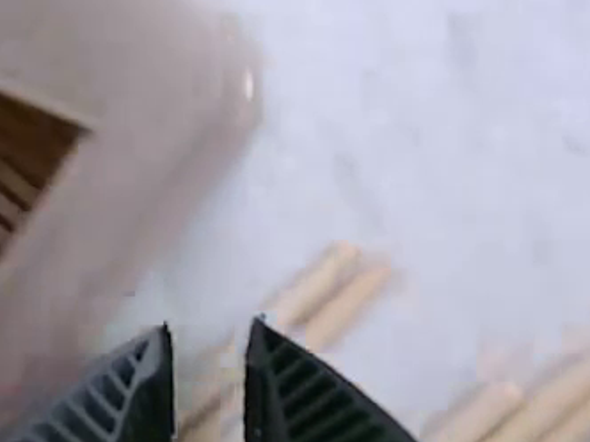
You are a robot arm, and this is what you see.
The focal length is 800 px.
* **measured depth of the loose chopsticks at (541, 416):** 15 cm
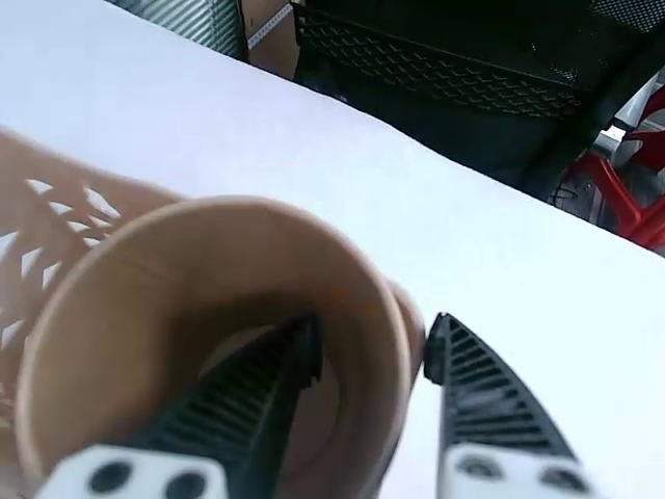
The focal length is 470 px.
* **measured depth of pixel (113, 77):** 34 cm
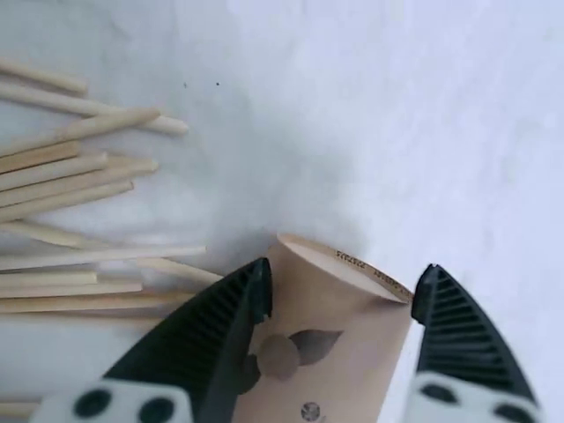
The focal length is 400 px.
* **measured depth of pixel (428, 261):** 17 cm
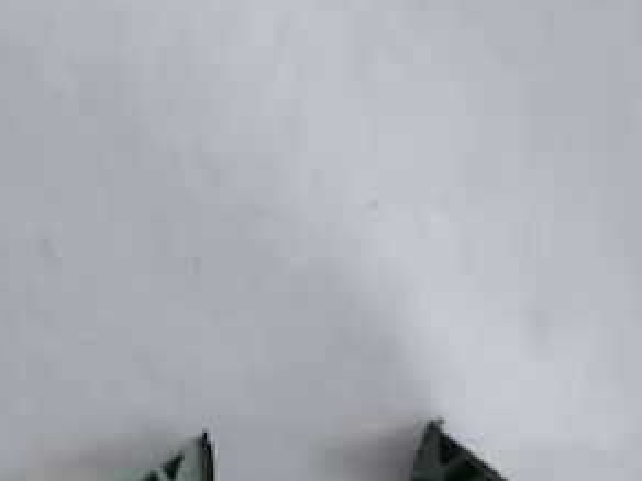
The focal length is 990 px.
* **measured depth of the white table at (231, 29):** 12 cm
